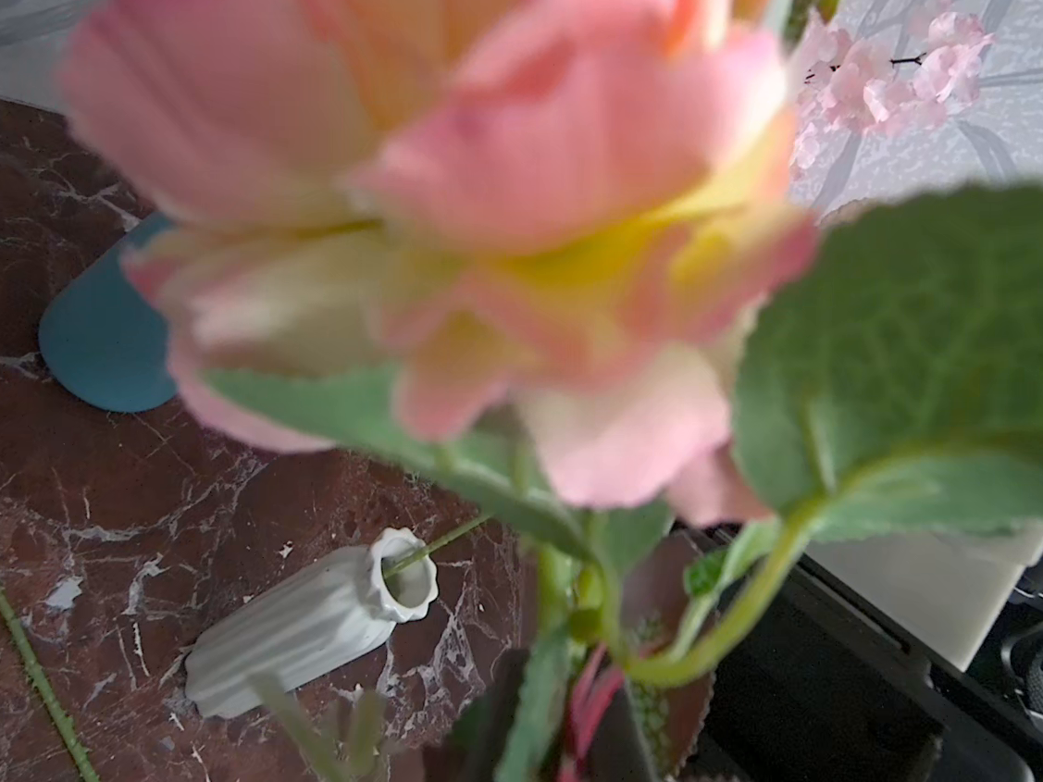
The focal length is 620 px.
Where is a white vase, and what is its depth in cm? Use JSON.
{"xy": [309, 625], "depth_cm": 36.5}
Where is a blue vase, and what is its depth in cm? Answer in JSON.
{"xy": [105, 336], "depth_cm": 41.2}
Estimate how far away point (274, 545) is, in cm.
51.4
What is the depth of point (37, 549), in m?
0.38
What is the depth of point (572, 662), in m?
0.08
